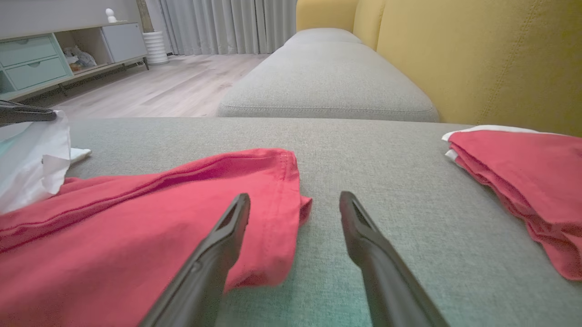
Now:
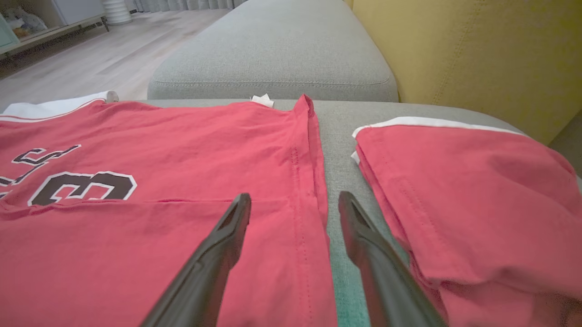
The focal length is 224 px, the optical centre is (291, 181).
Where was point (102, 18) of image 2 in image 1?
[144, 58]
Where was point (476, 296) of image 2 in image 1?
out of view
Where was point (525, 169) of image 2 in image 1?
out of view
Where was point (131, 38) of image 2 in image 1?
[169, 76]
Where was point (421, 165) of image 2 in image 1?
[518, 154]
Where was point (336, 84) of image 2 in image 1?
[388, 110]
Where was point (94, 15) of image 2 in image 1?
[138, 55]
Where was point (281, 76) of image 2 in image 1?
[338, 103]
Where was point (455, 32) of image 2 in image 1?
[496, 68]
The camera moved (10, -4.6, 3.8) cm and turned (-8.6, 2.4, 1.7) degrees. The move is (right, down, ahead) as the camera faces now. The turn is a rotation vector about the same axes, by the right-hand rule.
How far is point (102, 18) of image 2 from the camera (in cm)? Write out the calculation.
Same point in image 1: (144, 58)
Lens distortion: too large to triangulate
Depth ~ 217.2 cm
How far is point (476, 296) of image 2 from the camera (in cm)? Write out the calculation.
Same point in image 1: out of view, so can't triangulate
Depth ~ 10.5 cm
